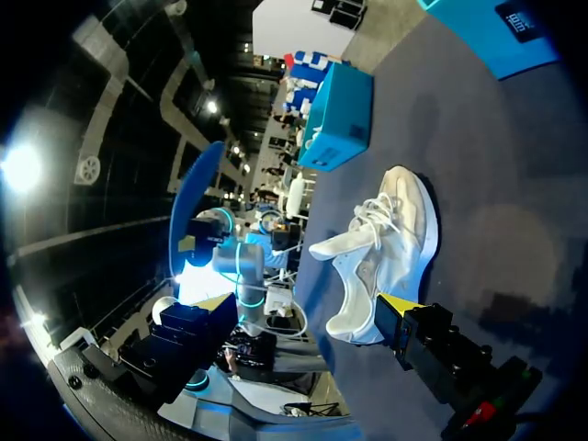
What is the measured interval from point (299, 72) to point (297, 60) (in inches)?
12.05

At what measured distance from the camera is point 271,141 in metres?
6.67

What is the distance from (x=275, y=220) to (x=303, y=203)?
3.918 ft

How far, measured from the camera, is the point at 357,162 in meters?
0.55

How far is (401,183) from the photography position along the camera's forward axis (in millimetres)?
252

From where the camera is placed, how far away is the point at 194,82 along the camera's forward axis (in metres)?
4.21

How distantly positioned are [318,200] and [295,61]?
344.1 centimetres

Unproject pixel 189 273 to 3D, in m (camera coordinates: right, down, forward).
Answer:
(-1.255, 0.508, 1.757)

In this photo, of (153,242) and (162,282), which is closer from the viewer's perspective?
(153,242)

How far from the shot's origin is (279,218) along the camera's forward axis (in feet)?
11.14

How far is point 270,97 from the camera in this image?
609.6cm

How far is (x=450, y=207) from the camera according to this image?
214mm

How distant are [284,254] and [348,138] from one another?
2867 mm

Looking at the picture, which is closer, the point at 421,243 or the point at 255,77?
the point at 421,243

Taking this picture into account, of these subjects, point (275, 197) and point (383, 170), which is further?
point (275, 197)

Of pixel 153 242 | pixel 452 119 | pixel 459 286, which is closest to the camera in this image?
pixel 459 286

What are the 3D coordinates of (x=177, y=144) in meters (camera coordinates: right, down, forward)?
(-4.206, -2.649, 4.870)

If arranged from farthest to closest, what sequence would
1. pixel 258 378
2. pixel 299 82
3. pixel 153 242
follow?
1. pixel 153 242
2. pixel 299 82
3. pixel 258 378

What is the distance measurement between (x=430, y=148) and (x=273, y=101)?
7.66 metres

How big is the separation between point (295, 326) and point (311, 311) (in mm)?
3061

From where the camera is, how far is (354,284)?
11.55 inches

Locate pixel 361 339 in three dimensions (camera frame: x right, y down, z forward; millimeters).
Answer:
(76, 159, 230)

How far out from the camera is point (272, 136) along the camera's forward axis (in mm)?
6640
